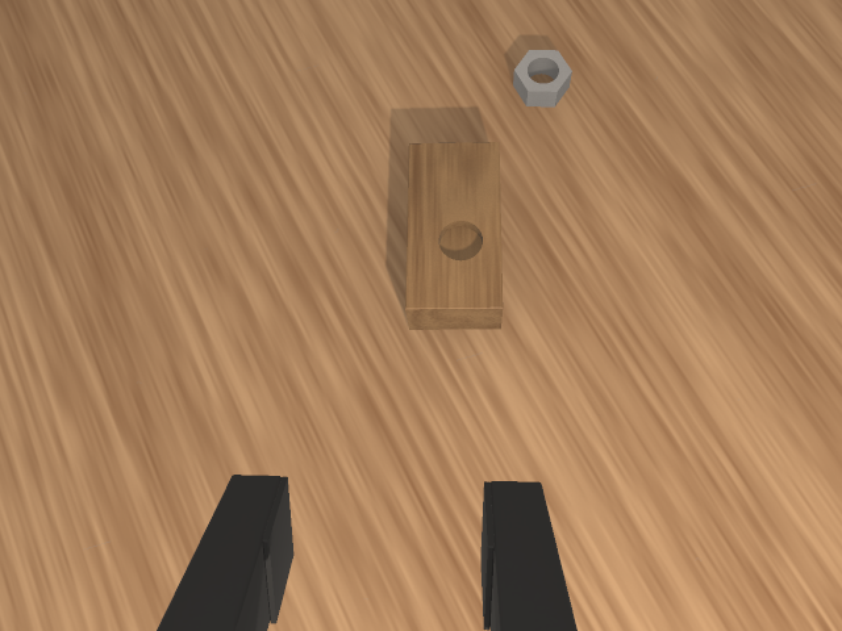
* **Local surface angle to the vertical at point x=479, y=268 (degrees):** 90
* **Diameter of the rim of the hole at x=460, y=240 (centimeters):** 2.0
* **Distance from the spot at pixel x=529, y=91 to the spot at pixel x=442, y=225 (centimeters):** 9.5
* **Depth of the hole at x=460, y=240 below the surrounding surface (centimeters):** 0.7
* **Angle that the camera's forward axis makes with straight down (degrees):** 21
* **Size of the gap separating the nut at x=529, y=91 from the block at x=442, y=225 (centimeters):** 4.1
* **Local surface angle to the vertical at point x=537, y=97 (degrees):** 1
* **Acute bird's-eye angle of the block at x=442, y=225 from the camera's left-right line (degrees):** 89
